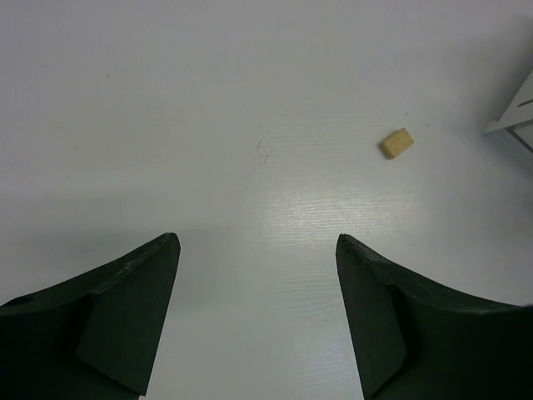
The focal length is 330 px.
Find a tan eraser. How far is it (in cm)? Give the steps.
Pixel: (400, 141)
Endpoints: (384, 153), (408, 134)
Span in the image = sqrt((408 - 384)**2 + (153 - 134)**2) = 31 px
Actual span ~ 3.6 cm
Distance from the camera = focal length * actual span / span in the image = 330 * 3.6 / 31 = 38.3 cm
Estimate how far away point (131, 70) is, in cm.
34.0
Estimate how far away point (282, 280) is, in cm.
35.2
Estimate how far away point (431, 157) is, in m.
0.386
